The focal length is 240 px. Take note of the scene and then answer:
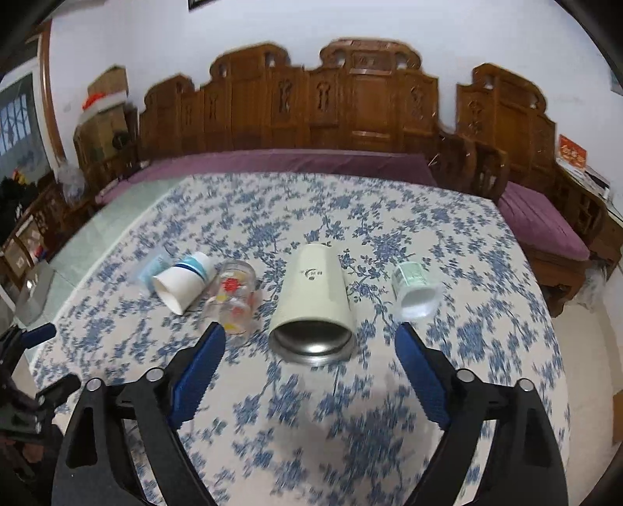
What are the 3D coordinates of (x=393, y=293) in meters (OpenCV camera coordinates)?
(0.119, 0.044, 0.329)

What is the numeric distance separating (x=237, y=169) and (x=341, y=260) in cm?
88.8

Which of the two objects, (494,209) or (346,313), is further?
(494,209)

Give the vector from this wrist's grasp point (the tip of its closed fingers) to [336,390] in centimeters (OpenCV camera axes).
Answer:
(2.7, 10.3, 10.6)

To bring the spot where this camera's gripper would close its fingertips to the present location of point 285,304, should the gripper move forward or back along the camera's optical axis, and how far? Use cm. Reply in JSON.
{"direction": "forward", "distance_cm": 10.2}

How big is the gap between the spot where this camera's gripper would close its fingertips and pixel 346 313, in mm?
98

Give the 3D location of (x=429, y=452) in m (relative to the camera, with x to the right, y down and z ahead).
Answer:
(0.124, 0.197, 0.167)

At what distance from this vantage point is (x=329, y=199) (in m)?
0.532

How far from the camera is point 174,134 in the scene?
1.347 m

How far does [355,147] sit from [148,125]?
1.614m

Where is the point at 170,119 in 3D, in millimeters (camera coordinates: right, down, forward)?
(-1016, -1040, 1290)

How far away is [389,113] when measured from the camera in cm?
99.3

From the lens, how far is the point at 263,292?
1.134 feet

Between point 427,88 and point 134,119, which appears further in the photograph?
point 134,119

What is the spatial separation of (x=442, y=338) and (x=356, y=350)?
0.117 metres

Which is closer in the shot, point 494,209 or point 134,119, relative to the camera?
point 494,209

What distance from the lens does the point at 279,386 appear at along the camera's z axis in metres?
0.242

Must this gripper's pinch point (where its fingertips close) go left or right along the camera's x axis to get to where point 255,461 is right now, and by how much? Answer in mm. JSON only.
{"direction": "left", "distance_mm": 57}

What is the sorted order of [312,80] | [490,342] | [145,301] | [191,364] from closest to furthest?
[191,364] → [490,342] → [145,301] → [312,80]

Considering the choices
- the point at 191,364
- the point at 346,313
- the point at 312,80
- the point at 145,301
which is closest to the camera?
the point at 191,364

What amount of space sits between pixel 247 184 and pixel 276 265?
347 millimetres

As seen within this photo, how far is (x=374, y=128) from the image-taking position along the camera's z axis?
105.4cm

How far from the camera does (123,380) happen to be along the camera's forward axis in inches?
9.08

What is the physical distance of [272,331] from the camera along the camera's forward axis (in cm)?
22.3

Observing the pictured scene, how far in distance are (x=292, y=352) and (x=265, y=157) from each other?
1084mm

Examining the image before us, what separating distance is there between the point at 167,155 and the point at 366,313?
1.839 meters

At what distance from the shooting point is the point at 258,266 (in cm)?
38.5
